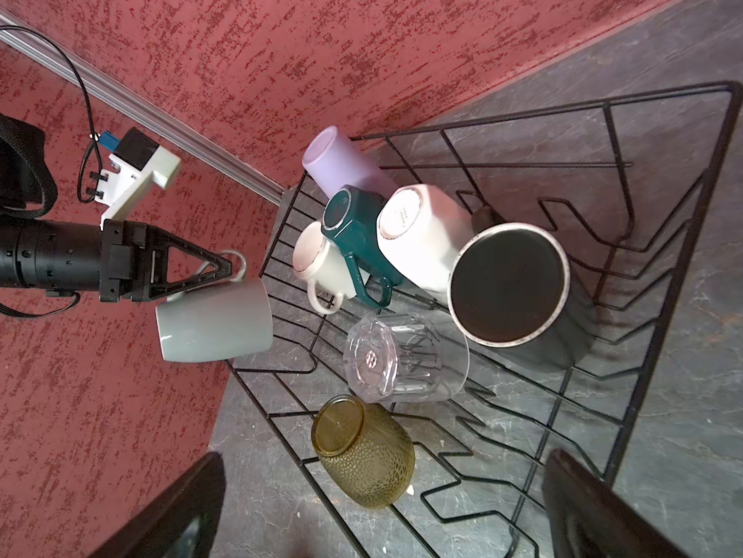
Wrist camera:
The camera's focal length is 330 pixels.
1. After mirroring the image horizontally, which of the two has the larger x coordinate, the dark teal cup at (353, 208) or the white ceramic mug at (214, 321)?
The white ceramic mug.
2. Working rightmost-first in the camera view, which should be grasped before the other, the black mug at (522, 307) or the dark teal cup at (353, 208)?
The black mug.
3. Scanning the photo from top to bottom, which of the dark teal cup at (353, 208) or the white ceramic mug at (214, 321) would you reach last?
The white ceramic mug.
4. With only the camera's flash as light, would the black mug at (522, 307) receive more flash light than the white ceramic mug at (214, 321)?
Yes.
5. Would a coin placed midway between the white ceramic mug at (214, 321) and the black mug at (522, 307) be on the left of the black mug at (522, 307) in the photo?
Yes.
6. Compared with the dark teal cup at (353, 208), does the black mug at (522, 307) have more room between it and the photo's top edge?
Yes.
